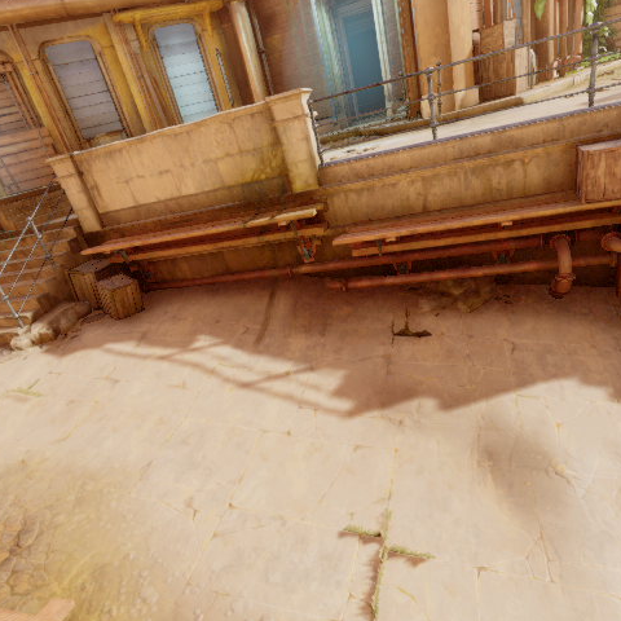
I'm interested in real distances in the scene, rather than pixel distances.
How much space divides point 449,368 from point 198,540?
3.77 meters

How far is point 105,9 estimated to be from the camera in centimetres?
1100

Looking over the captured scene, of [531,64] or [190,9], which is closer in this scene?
[531,64]

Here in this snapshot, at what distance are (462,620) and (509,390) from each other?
286cm

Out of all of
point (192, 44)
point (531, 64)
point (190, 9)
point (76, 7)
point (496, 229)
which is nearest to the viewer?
point (496, 229)

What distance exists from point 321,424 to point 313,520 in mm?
1302

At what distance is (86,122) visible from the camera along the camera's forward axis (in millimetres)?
12542

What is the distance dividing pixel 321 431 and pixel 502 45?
954cm

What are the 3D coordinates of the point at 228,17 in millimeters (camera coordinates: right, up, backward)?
(-2494, 8935, -12737)

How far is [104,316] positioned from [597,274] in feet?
28.1

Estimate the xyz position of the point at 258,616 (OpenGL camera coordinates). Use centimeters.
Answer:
(-43, -253, -341)

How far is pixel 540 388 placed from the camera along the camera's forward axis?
5.25 metres

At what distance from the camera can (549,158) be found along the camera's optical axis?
5.78 metres

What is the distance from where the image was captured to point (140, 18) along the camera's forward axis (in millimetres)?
11730

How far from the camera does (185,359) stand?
21.6 ft

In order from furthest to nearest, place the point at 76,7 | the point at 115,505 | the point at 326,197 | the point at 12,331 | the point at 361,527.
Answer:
the point at 76,7 → the point at 12,331 → the point at 326,197 → the point at 115,505 → the point at 361,527

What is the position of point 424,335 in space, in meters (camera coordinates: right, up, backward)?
(1.77, -0.39, -6.34)

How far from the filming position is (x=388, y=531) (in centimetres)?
397

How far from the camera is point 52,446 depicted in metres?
5.38

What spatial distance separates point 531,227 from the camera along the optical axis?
595 cm

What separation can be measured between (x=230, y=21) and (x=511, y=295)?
12.0 meters

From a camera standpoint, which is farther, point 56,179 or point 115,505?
point 56,179
